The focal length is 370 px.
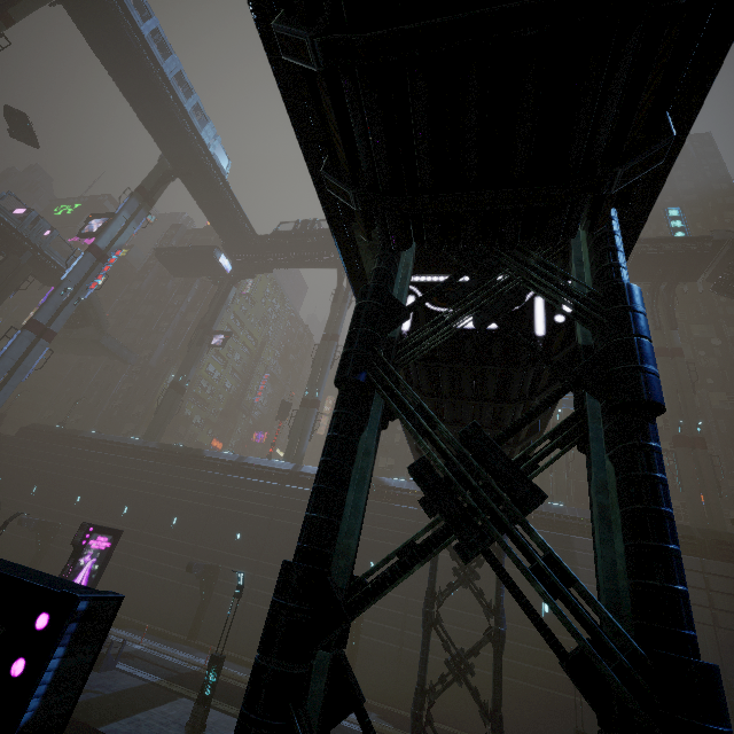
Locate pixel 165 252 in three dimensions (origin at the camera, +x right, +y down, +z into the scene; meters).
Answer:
(-30.06, -17.04, 54.81)

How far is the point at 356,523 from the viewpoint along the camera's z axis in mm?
3854

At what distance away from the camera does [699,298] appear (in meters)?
44.1

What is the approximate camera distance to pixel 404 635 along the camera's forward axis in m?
24.5

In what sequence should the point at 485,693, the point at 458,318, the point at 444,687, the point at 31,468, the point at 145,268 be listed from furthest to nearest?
the point at 145,268 → the point at 31,468 → the point at 485,693 → the point at 444,687 → the point at 458,318

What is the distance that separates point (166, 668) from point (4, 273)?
130 ft

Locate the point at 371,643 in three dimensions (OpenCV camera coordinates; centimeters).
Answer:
(27, 1865, 2472)

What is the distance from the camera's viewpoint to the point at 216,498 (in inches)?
1287

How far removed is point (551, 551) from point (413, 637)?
27.4 metres

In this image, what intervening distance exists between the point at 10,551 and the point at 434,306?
48594mm

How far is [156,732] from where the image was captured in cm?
1394

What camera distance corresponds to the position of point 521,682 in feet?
72.6

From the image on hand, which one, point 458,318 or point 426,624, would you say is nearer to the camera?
point 458,318

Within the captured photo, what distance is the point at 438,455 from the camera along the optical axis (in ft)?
35.6

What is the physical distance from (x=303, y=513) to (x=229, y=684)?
11618 mm

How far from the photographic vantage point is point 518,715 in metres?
21.6

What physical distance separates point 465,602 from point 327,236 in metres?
40.3

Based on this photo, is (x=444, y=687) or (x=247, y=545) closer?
(x=444, y=687)

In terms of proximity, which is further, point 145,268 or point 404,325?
point 145,268

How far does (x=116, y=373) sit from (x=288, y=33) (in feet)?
227

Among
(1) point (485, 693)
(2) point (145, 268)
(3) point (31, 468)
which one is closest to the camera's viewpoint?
(1) point (485, 693)

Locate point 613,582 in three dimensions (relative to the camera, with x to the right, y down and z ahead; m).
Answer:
(2.11, 1.84, 3.14)

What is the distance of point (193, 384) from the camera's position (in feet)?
207
